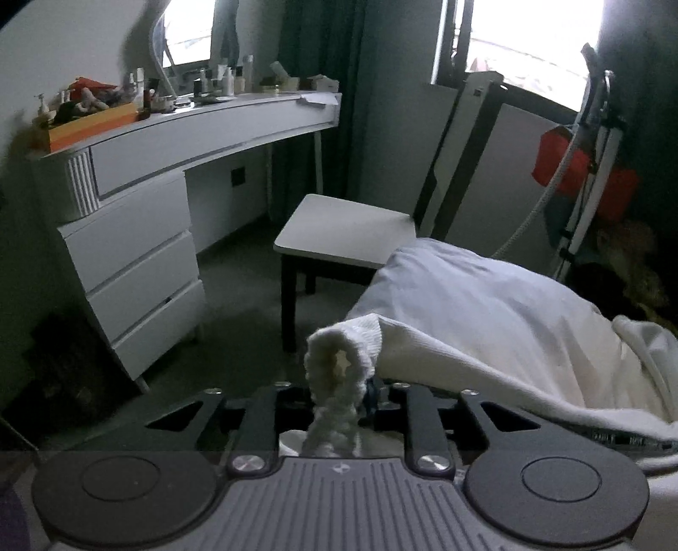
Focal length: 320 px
point [524, 99] camera distance: 1.05 meters
point [265, 337] camera distance: 1.13 meters
point [337, 144] camera distance: 1.50 meters
point [480, 118] camera distance: 0.52 meters
point [434, 420] camera distance: 0.08 meters
